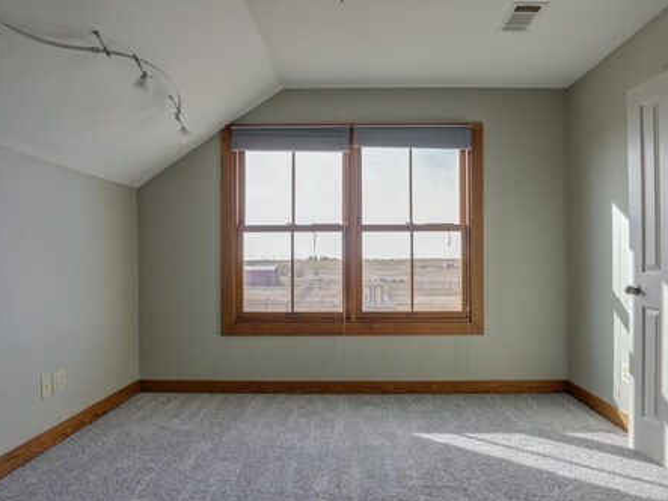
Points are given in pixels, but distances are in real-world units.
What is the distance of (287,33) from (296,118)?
106 centimetres

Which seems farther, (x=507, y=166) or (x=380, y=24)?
(x=507, y=166)

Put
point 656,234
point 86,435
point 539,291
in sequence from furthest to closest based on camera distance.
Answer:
point 539,291, point 86,435, point 656,234

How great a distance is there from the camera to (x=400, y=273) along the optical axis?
13.8ft

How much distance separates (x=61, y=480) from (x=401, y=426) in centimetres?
191

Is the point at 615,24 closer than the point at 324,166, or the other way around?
the point at 615,24

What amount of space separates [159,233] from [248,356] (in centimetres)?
122

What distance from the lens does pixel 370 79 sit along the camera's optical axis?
13.0ft

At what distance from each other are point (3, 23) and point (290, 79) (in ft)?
7.26

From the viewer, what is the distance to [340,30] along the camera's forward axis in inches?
123

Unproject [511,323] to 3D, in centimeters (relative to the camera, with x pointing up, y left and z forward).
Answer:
(-59, -143, 408)

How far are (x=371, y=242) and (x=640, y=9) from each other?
92.0 inches

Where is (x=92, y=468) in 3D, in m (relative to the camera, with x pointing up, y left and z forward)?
(-1.12, 1.23, 2.70)

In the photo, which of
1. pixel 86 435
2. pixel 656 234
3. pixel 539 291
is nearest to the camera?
pixel 656 234

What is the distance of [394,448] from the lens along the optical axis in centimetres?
291

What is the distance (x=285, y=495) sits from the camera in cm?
234

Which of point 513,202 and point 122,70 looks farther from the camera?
point 513,202

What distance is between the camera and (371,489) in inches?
94.0

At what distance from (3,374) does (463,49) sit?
3243 millimetres

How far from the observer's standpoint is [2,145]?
2.72 meters

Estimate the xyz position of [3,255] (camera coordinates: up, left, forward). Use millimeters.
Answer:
(-29, 1673, 2719)

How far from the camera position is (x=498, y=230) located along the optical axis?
4.10m

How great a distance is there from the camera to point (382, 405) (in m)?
3.79
